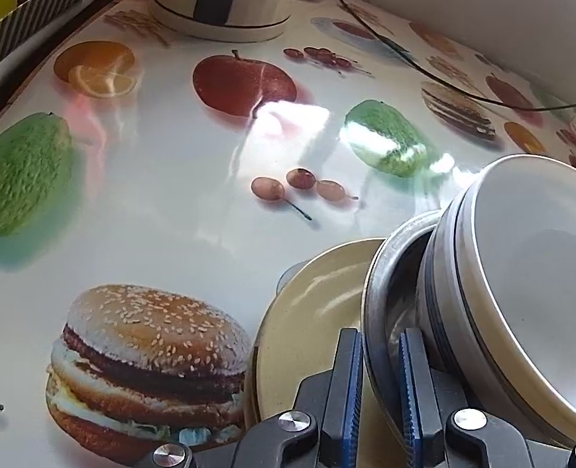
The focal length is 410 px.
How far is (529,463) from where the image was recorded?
55mm

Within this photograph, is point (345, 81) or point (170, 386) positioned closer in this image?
point (170, 386)

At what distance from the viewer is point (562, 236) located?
0.443ft

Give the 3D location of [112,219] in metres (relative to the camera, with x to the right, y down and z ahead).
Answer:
(-0.095, -0.008, 0.204)

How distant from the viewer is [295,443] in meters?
0.073

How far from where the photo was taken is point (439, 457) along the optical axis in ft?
0.217

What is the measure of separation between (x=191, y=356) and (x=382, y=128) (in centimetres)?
23.5

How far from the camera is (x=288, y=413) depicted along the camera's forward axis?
8.1 cm

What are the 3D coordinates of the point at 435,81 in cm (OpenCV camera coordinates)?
(16.0, -17.3, 41.4)

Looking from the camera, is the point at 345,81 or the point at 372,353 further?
the point at 345,81

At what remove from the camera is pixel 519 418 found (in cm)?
8.0

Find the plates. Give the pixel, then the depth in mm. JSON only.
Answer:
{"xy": [308, 317], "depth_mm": 167}

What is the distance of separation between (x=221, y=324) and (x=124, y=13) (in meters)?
0.305

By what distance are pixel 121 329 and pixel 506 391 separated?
159 mm

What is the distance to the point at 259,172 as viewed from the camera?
252 mm

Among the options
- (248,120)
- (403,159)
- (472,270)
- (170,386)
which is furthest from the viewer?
(403,159)

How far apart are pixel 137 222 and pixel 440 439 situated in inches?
7.21

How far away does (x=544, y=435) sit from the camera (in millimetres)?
77
